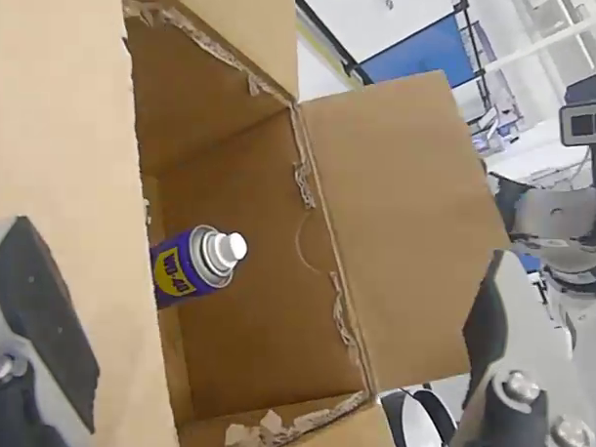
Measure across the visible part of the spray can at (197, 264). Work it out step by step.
Physical size ≈ 4.5 cm
Edges: (186, 229), (208, 294)
Size in the image = √((208 - 186)² + (294 - 229)²) = 69 px
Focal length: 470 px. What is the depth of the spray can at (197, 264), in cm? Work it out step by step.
Depth = focal length × physical size / size in the image = 470 × 4.5 / 69 = 30.7 cm
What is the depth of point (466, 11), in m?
3.694
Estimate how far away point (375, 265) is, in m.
0.338
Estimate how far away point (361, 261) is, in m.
0.342
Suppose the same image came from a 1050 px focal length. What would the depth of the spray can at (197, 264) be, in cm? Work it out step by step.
Depth = focal length × physical size / size in the image = 1050 × 4.5 / 69 = 68.5 cm
